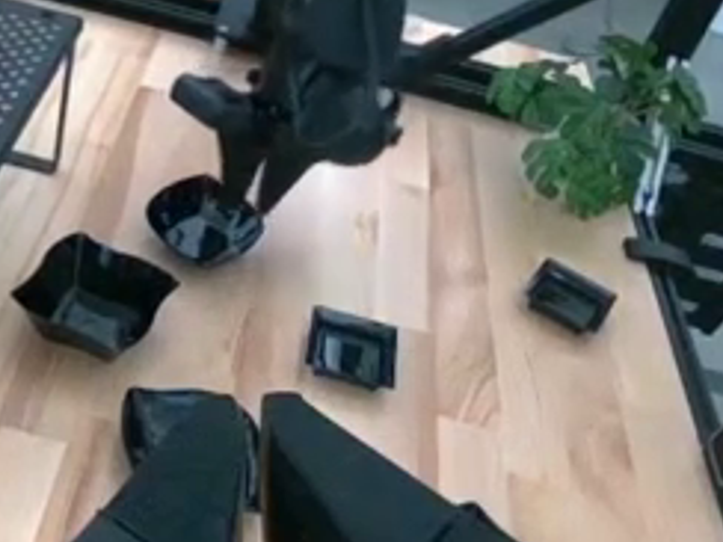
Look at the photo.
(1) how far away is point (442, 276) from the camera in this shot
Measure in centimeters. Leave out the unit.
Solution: 78.8
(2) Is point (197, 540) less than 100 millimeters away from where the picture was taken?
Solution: yep
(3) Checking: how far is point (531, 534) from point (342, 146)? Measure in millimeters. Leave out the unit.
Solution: 271
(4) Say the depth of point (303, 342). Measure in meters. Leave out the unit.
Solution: 0.680
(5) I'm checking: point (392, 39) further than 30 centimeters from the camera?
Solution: yep
